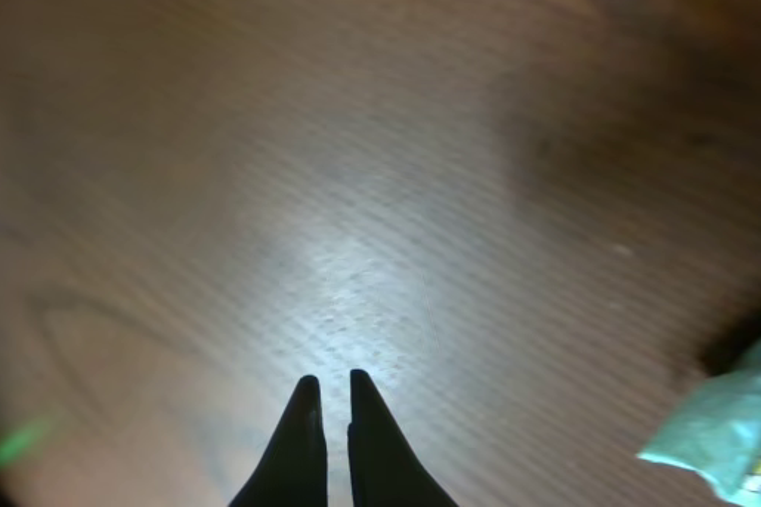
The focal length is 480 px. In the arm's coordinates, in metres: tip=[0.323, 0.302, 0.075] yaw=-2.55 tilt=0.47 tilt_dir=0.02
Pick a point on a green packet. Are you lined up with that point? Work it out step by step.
Green packet: pixel (729, 433)
Spot straight below the gripper: (415, 298)
Error right in the image ≈ 0.084 m
Error up in the image ≈ -0.015 m
Image right, in the arm's axes = (cos(yaw), sin(yaw)) = (cos(-2.55), sin(-2.55)) = (-0.830, -0.558)
Image up, in the arm's axes = (-sin(yaw), cos(yaw)) = (0.558, -0.830)
Move = error right × image right + error up × image up = 0.084 × (-0.830, -0.558) + (-0.015) × (0.558, -0.830) = (-0.078, -0.034) m
New position = tip + move = (0.323, 0.302) + (-0.078, -0.034) = (0.245, 0.268) m
Length of the move = √((-0.078)² + (-0.034)²) = 0.085 m
Lined up (within 0.02 m)? 0.085 ≥ 0.02, so no
